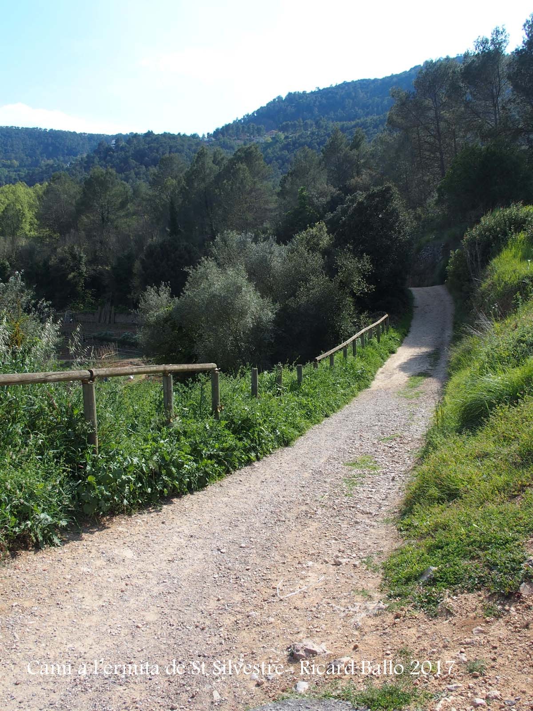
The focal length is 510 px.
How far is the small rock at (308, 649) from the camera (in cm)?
344.7
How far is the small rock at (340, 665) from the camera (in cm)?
325.2
